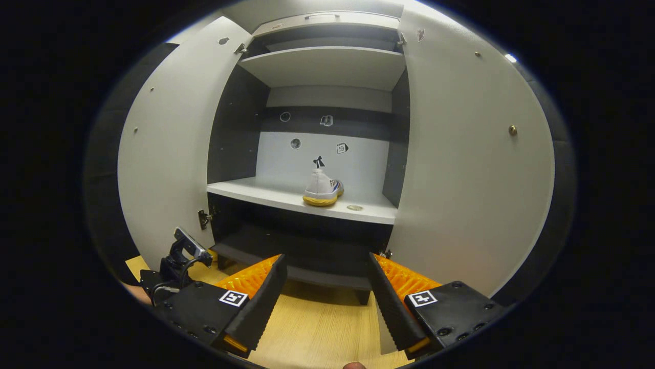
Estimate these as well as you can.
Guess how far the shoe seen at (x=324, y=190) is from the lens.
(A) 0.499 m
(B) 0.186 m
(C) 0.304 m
C

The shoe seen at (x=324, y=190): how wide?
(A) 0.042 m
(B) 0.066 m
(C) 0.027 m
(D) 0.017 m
B

